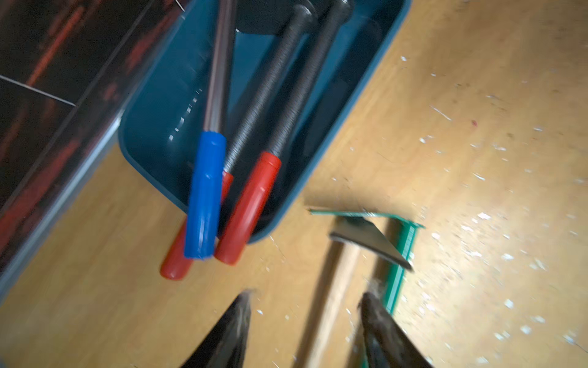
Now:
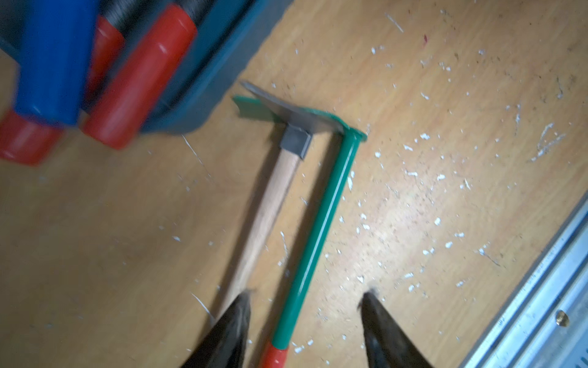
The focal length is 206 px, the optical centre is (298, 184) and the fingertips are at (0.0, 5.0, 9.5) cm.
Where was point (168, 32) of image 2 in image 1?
[263, 173]
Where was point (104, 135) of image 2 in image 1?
[227, 259]
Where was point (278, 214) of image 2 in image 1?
[344, 296]
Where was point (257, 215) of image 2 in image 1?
[327, 298]
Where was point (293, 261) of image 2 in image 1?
[360, 337]
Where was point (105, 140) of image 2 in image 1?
[227, 262]
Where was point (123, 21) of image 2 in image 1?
[233, 166]
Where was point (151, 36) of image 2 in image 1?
[253, 180]
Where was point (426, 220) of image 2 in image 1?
[495, 303]
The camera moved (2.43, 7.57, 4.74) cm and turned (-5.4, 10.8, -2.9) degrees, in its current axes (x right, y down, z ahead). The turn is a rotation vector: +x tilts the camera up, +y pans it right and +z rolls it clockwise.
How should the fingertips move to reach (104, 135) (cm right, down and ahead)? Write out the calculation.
Same point in image 1: (227, 259)
Lens distortion: small, but non-square pixels can throw off triangulation
Depth by eye: about 13.7 cm
Right of the camera: about -12.9 cm
Down from the camera: about -3.1 cm
Offset = (right, down, depth) - fingertips = (-12.9, -3.1, 13.7) - (0.0, 5.0, 9.5) = (-12.9, -8.1, 4.2) cm
Is that point where the fingertips would close? no
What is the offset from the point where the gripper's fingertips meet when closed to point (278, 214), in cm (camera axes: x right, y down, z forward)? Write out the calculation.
Same point in image 1: (344, 296)
Lens distortion: small, but non-square pixels can throw off triangulation
Depth by eye: about 22.6 cm
Right of the camera: about -2.2 cm
Down from the camera: about 3.0 cm
Offset = (right, down, depth) - fingertips = (-2.2, 3.0, 22.6) - (0.0, 5.0, 9.5) = (-2.2, -2.0, 13.1) cm
Is that point where the fingertips would close? no
